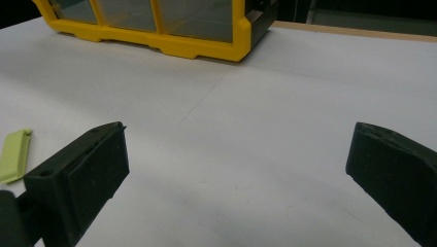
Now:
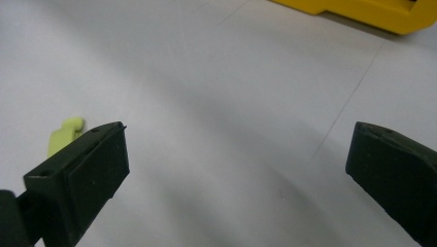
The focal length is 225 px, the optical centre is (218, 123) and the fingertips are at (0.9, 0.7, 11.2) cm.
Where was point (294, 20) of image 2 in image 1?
[180, 63]
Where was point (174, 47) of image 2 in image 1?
[100, 85]
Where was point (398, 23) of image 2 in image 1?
[231, 55]
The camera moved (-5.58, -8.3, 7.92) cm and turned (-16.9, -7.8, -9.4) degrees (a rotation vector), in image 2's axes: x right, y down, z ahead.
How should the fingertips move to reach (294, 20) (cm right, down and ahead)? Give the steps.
Match in image 1: (180, 63)
Lens distortion: small
Corrected for the turn = (180, 63) rotated by (16.9, 7.8, 9.4) degrees = (225, -19)
Shift in x = 225 - 294 = -69 px
Pixels from centre = 225 - 218 = 7 px
Depth = (focal length * move right - pixels from centre * move ahead) / shift = (225 * (-5.58) - 7 * 7.92) / (-69) = (-1255.5 - 55.44) / (-69) = -1310.94 / (-69) = 19.0 cm
Right of the camera ≈ 6.5 cm
Down from the camera ≈ -8.9 cm
From the fingertips = (right, down, depth) - fingertips = (6.5, -8.9, 19.0) - (0.9, 0.7, 11.2) = (5.6, -9.6, 7.8) cm
Between the fingers? no
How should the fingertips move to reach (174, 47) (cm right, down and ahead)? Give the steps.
Match in image 1: (100, 85)
Lens distortion: small
Corrected for the turn = (100, 85) rotated by (16.9, 7.8, 9.4) degrees = (140, -2)
Shift in y = -2 - 47 = -49 px
Pixels from centre = -2 - 123 = -125 px
Depth = (focal length * move down - pixels from centre * move ahead) / shift = (225 * (-8.3) - (-125) * 7.92) / (-49) = (-1867.5 - (-990)) / (-49) = -877.5 / (-49) = 17.9 cm
Right of the camera = (x - centre x) * depth / focal length = (174 - 218) * 17.9 / 225 = -3.5 cm
Down from the camera = (y - centre y) * depth / focal length = (47 - 123) * 17.9 / 225 = -6.0 cm
From the fingertips = (right, down, depth) - fingertips = (-3.5, -6.0, 17.9) - (0.9, 0.7, 11.2) = (-4.4, -6.7, 6.7) cm
Between the fingers? no
